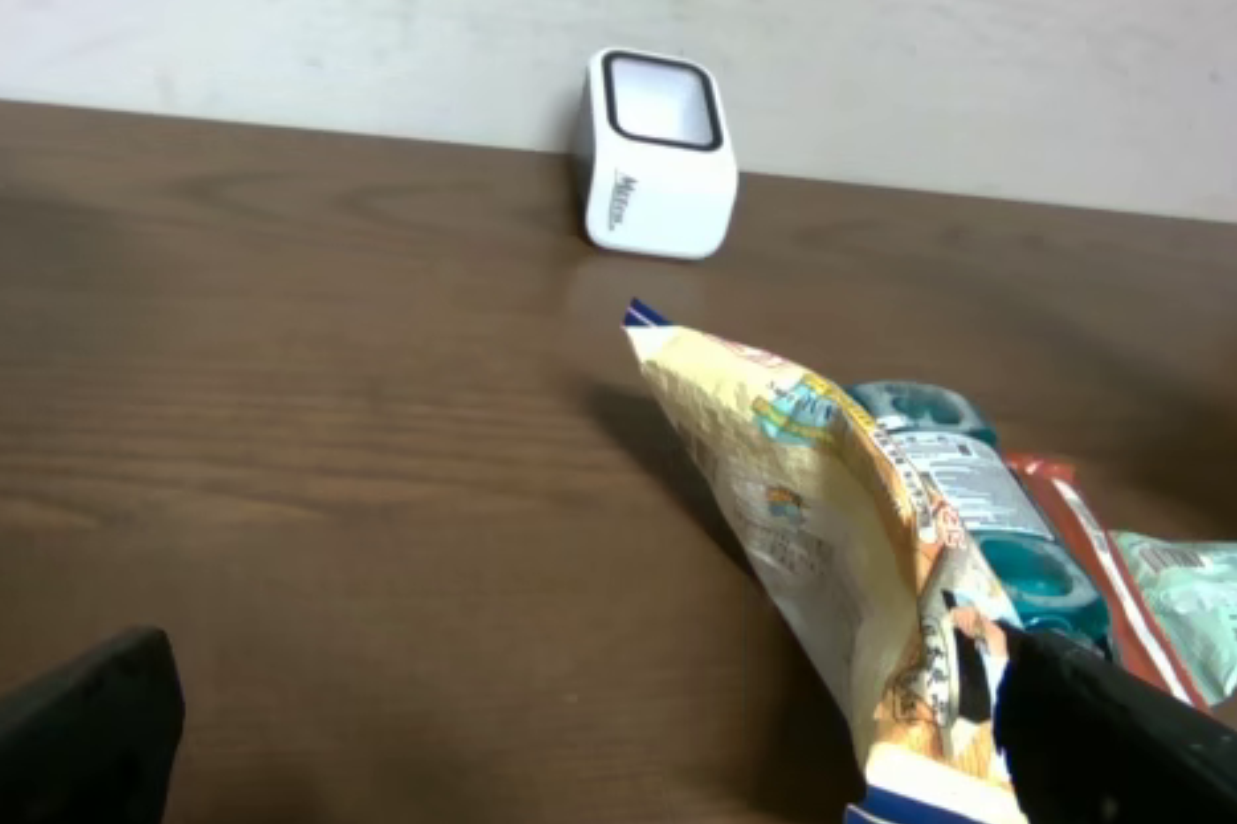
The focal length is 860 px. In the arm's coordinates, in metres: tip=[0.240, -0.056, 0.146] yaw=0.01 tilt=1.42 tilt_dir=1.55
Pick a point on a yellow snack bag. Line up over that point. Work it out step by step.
Yellow snack bag: at (846, 523)
Spot straight below the gripper: below the image
Error right in the image ≈ 0.101 m
Error up in the image ≈ 0.131 m
Image right, in the arm's axes = (cos(yaw), sin(yaw)) = (cos(0.01), sin(0.01)) = (1.000, 0.010)
Image up, in the arm's axes = (-sin(yaw), cos(yaw)) = (-0.010, 1.000)
Move = error right · image right + error up · image up = 0.101 · (1.000, 0.010) + 0.131 · (-0.010, 1.000) = (0.100, 0.132) m
New position = tip + move = (0.240, -0.056) + (0.100, 0.132) = (0.340, 0.076) m
Length of the move = √(0.100² + 0.132²) = 0.166 m
Lined up before moving (within 0.02 m)? 0.166 ≥ 0.02, so no
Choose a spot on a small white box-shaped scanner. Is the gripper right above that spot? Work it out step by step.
Small white box-shaped scanner: at (650, 149)
Spot straight below the gripper: below the image
Error right in the image ≈ 0.056 m
Error up in the image ≈ 0.423 m
Image right, in the arm's axes = (cos(yaw), sin(yaw)) = (cos(0.01), sin(0.01)) = (1.000, 0.010)
Image up, in the arm's axes = (-sin(yaw), cos(yaw)) = (-0.010, 1.000)
Move = error right · image right + error up · image up = 0.056 · (1.000, 0.010) + 0.423 · (-0.010, 1.000) = (0.052, 0.424) m
New position = tip + move = (0.240, -0.056) + (0.052, 0.424) = (0.292, 0.368) m
Length of the move = √(0.052² + 0.424²) = 0.427 m
Lined up (within 0.02 m)? 0.427 ≥ 0.02, so no
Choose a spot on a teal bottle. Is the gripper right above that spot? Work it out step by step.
Teal bottle: at (933, 422)
Spot straight below the gripper: below the image
Error right in the image ≈ 0.181 m
Error up in the image ≈ 0.238 m
Image right, in the arm's axes = (cos(yaw), sin(yaw)) = (cos(0.01), sin(0.01)) = (1.000, 0.010)
Image up, in the arm's axes = (-sin(yaw), cos(yaw)) = (-0.010, 1.000)
Move = error right · image right + error up · image up = 0.181 · (1.000, 0.010) + 0.238 · (-0.010, 1.000) = (0.179, 0.240) m
New position = tip + move = (0.240, -0.056) + (0.179, 0.240) = (0.419, 0.184) m
Length of the move = √(0.179² + 0.240²) = 0.299 m
Lined up (within 0.02 m)? 0.299 ≥ 0.02, so no
